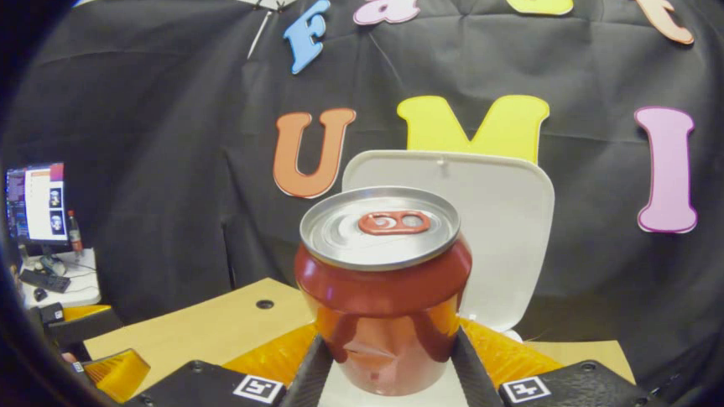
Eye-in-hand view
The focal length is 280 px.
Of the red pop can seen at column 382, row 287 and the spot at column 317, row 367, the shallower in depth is the red pop can seen at column 382, row 287.
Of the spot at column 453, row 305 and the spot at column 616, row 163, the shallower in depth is the spot at column 453, row 305.
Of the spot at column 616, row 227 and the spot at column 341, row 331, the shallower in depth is the spot at column 341, row 331.
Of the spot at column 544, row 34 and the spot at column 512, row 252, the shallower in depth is the spot at column 512, row 252.
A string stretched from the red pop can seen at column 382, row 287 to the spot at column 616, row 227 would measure fifty-six centimetres.
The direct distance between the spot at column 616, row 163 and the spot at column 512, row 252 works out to forty-two centimetres.
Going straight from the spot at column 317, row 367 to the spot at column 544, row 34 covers seventy-six centimetres.
